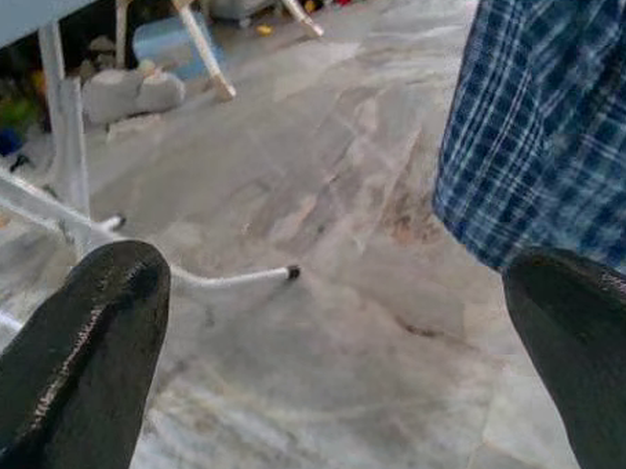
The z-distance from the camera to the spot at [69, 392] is 6.2 cm.
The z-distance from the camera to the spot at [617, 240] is 30.7 cm.
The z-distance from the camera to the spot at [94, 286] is 7.8 cm.
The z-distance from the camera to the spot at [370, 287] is 113.6 cm.
